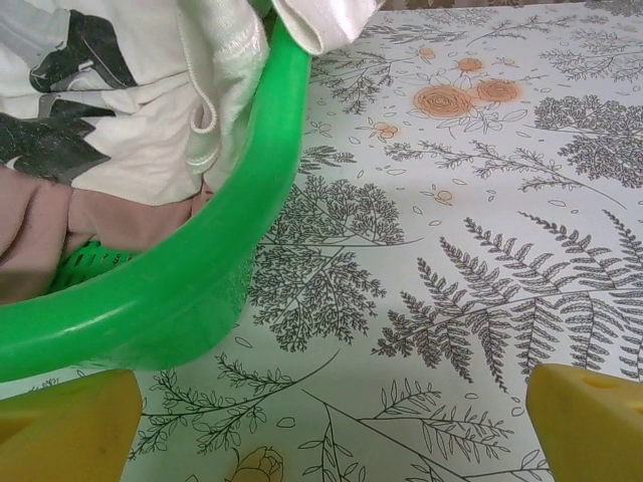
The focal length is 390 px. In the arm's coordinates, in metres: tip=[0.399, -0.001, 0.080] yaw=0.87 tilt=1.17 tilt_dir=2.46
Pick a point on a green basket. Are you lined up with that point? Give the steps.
Green basket: pixel (242, 252)
Spot straight below the gripper: (341, 450)
Error right in the picture ≈ -0.018 m
Error up in the picture ≈ 0.020 m
Picture right, in the arm's axes = (cos(yaw), sin(yaw)) = (cos(0.87), sin(0.87)) = (0.645, 0.764)
Picture up, in the arm's axes = (-sin(yaw), cos(yaw)) = (-0.764, 0.645)
Move = error right × picture right + error up × picture up = -0.018 × (0.645, 0.764) + 0.020 × (-0.764, 0.645) = (-0.027, -0.001) m
Goal = tip + move = (0.399, -0.001) + (-0.027, -0.001) = (0.372, -0.002) m
Distance to move = √((-0.027)² + (-0.001)²) = 0.027 m
Lined up (within 0.02 m)? 0.027 ≥ 0.02, so no
